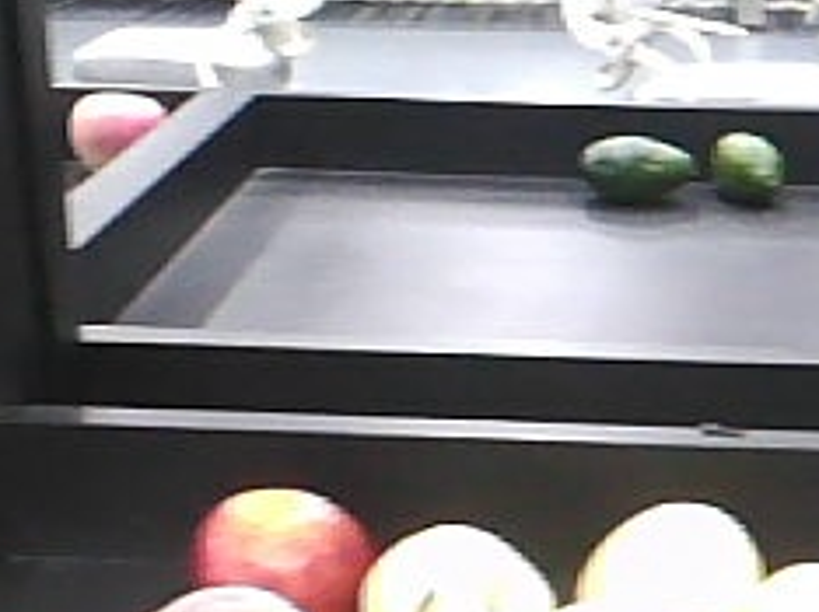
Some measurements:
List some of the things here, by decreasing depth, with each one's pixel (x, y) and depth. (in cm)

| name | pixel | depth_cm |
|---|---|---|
| green avocado | [747, 169] | 148.6 |
| green avocado | [631, 169] | 147.6 |

